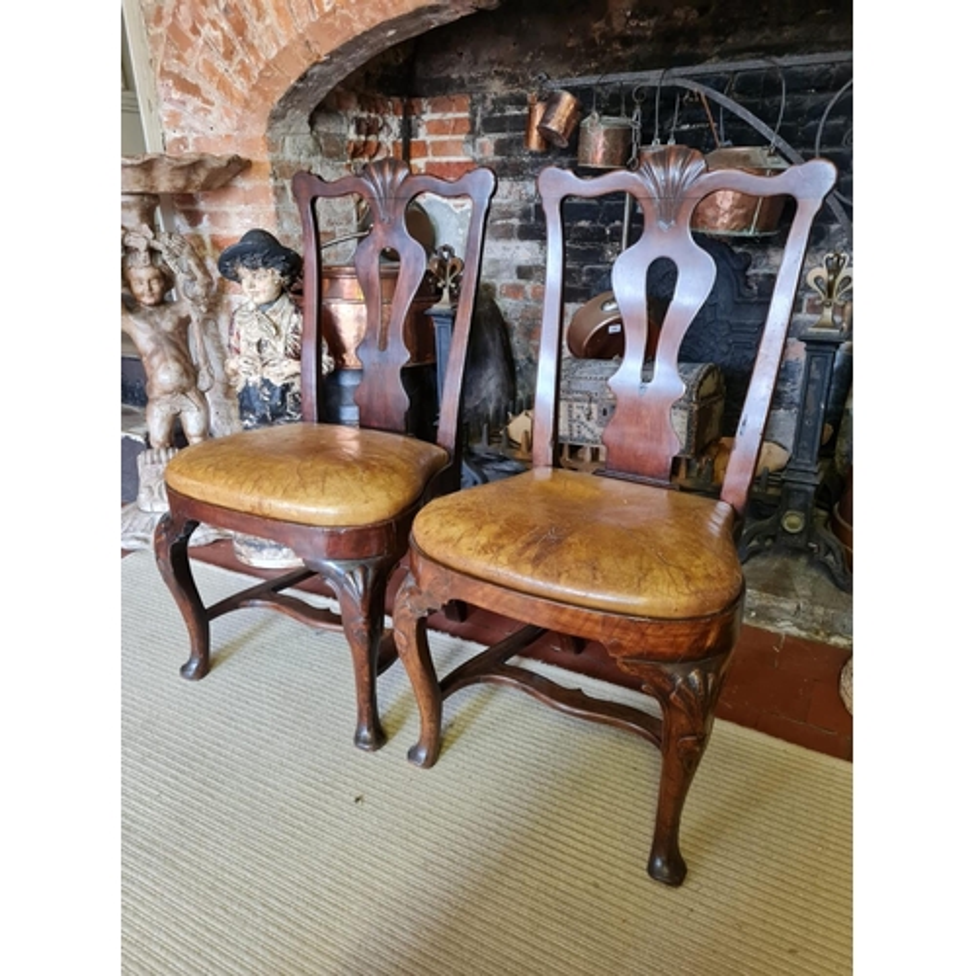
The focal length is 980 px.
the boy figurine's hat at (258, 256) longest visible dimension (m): 0.2
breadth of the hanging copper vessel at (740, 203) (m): 0.2
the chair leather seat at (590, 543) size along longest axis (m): 0.5
